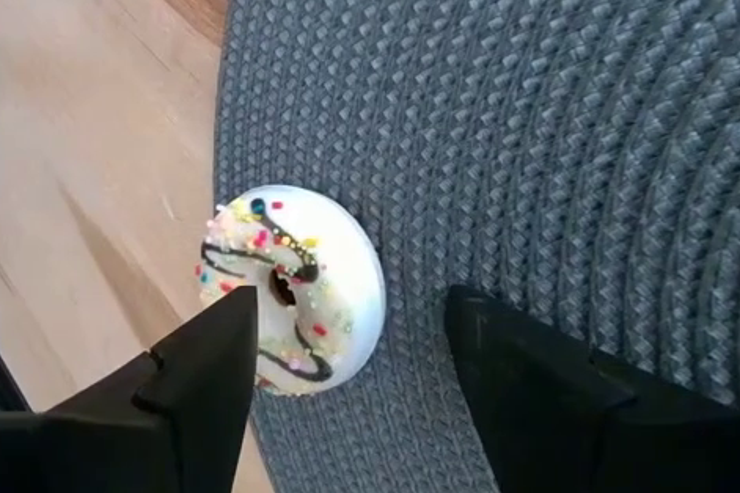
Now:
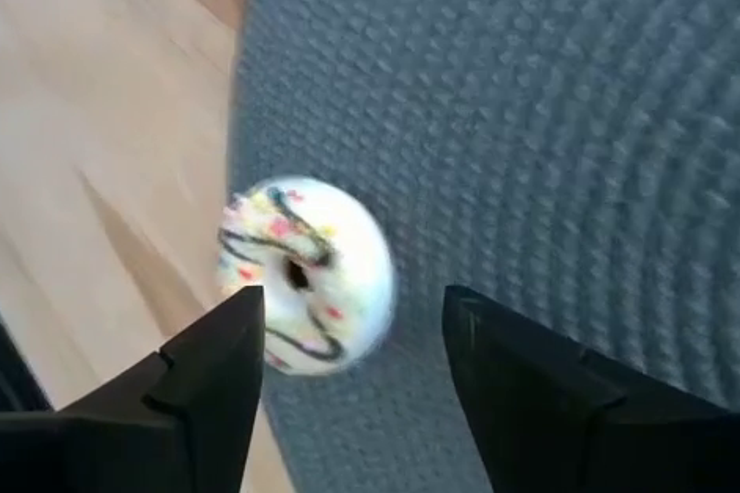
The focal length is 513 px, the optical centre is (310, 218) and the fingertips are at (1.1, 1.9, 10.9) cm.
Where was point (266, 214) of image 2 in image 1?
[248, 226]
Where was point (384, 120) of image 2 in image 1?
[378, 124]
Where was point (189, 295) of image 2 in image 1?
[169, 309]
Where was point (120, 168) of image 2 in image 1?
[99, 179]
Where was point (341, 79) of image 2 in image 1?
[331, 78]
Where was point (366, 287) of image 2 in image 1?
[354, 302]
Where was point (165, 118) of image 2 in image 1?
[145, 124]
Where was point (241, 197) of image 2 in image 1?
[223, 209]
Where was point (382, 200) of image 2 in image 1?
[374, 209]
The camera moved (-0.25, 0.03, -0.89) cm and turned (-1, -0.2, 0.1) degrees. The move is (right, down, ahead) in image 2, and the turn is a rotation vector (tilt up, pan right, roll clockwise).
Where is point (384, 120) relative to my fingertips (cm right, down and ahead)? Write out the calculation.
Match in image 1: (378, 124)
Lens distortion: small
Without the rotation = (378, 124) rotated by (1, 0.2, -0.1) degrees = (380, 115)
Shift in y = 115 - 120 = -5 px, too small to triangulate
Estimated depth ≈ 11.6 cm
Right of the camera = (x - centre x) × depth / focal length = (384 - 310) × 11.6 / 513 = 1.7 cm
Down from the camera = (y - centre y) × depth / focal length = (120 - 218) × 11.6 / 513 = -2.2 cm
Offset = (right, down, depth) - fingertips = (1.7, -2.2, 11.6) - (1.1, 1.9, 10.9) = (0.6, -4.1, 0.7) cm
Is that point where the fingertips would close? no
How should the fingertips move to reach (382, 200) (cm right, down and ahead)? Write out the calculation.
Match in image 1: (374, 209)
Lens distortion: small
Without the rotation = (374, 209) rotated by (1, 0.2, -0.1) degrees = (376, 200)
Shift in x = 376 - 382 = -6 px, too small to triangulate
Estimated depth ≈ 12.0 cm
Right of the camera = (x - centre x) × depth / focal length = (382 - 310) × 12.0 / 513 = 1.7 cm
Down from the camera = (y - centre y) × depth / focal length = (200 - 218) × 12.0 / 513 = -0.4 cm
Offset = (right, down, depth) - fingertips = (1.7, -0.4, 12.0) - (1.1, 1.9, 10.9) = (0.6, -2.3, 1.1) cm
Is that point where the fingertips would close? no
